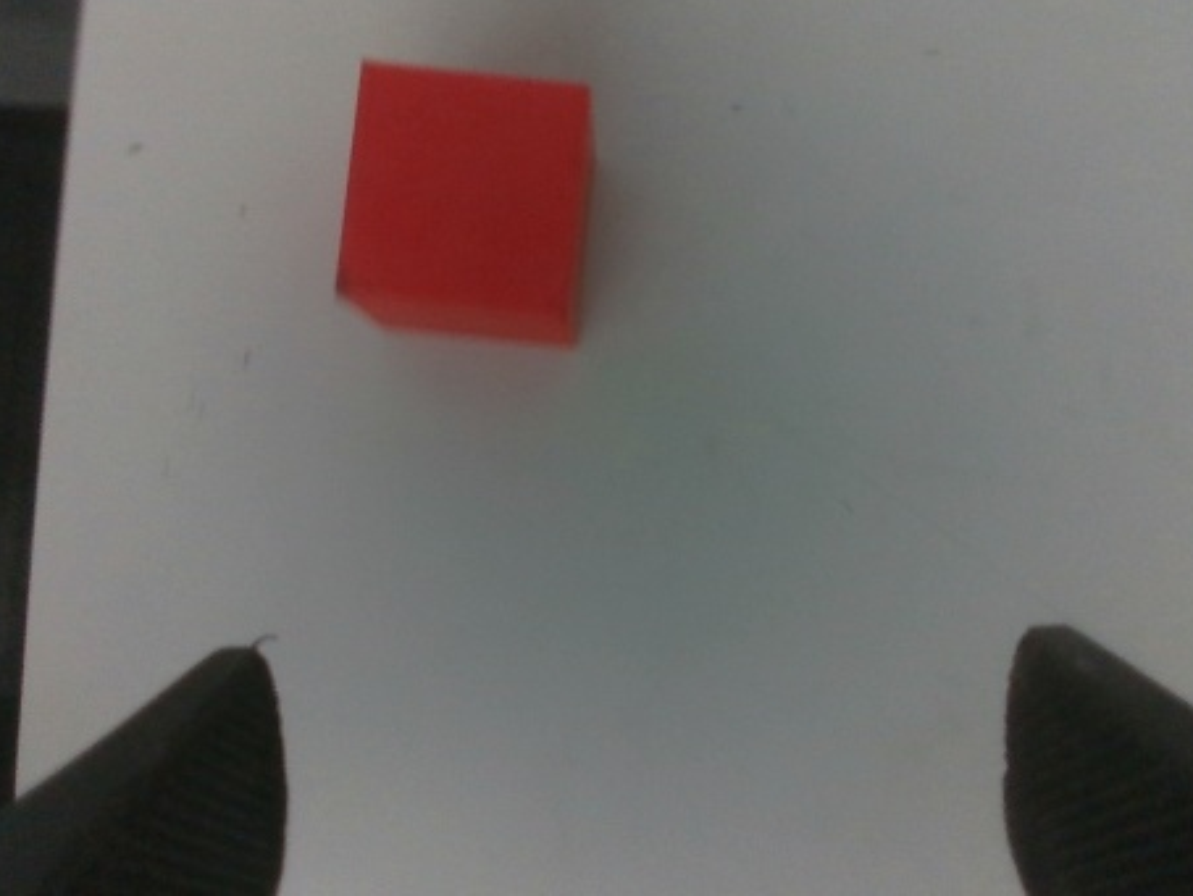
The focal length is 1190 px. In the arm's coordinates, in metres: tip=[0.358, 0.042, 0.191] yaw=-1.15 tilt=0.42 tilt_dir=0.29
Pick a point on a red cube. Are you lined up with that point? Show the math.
Red cube: at (466, 201)
Going straight down, the gripper lands at: (582, 586)
Offset right in the picture: about -0.025 m
Offset up in the picture: about 0.087 m
Picture right, in the arm's axes = (cos(yaw), sin(yaw)) = (cos(-1.15), sin(-1.15)) = (0.408, -0.913)
Picture up, in the arm's axes = (-sin(yaw), cos(yaw)) = (0.913, 0.408)
Move = offset right * picture right + offset up * picture up = -0.025 * (0.408, -0.913) + 0.087 * (0.913, 0.408) = (0.069, 0.058) m
Goal = tip + move = (0.358, 0.042) + (0.069, 0.058) = (0.427, 0.100) m
Distance to move = sqrt(0.069^2 + 0.058^2) = 0.090 m
Lined up (within 0.02 m)? 0.090 >= 0.02, so no
